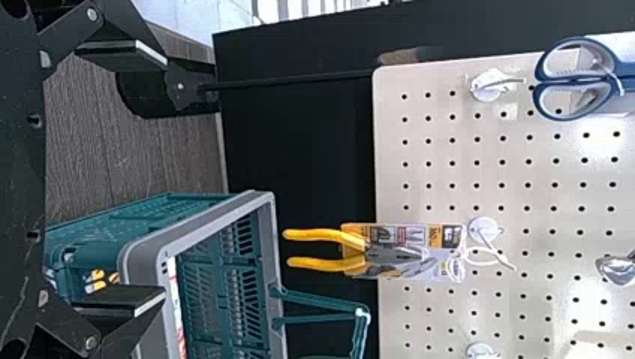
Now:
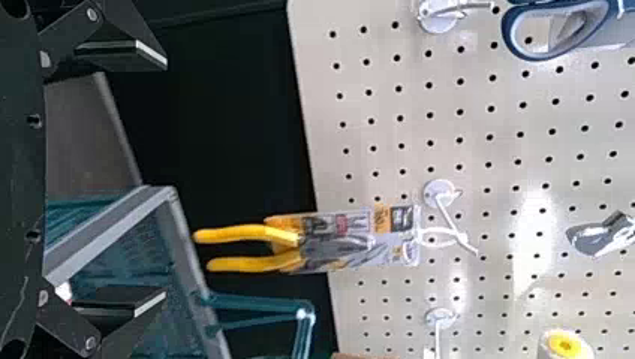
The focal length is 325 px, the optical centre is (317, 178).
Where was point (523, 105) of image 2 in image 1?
[556, 161]
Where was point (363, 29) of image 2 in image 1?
[427, 94]
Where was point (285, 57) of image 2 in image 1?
[362, 112]
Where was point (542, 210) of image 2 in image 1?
[578, 254]
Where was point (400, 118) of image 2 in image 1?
[452, 163]
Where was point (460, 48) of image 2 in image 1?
[503, 113]
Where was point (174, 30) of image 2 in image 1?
[281, 87]
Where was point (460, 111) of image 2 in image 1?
[502, 161]
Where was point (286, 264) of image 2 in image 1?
[352, 267]
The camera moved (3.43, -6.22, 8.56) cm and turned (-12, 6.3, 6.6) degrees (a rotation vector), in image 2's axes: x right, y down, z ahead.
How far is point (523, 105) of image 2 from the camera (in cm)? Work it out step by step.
In image 1: (556, 161)
Lens distortion: small
Without the rotation = (556, 161) rotated by (12, -6.3, -6.6) degrees = (506, 70)
Shift in y = 70 - 105 = -35 px
Pixels from centre = 70 - 178 = -108 px
Depth = (focal length · move down - pixels from centre · move ahead) / shift = (325 · (-6.22) - (-108) · 8.56) / (-35) = (-2021.5 - (-924.48)) / (-35) = -1097.02 / (-35) = 31.3 cm
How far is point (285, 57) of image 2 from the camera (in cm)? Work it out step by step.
In image 1: (362, 112)
Lens distortion: small
Without the rotation = (362, 112) rotated by (12, -6.3, -6.6) degrees = (315, 35)
Shift in x = 315 - 285 = 30 px
Pixels from centre = 315 - 317 = -2 px
Depth = (focal length · move right - pixels from centre · move ahead) / shift = (325 · 3.43 - (-2) · 8.56) / 30 = (1114.75 - (-17.12)) / 30 = 1131.87 / 30 = 37.7 cm
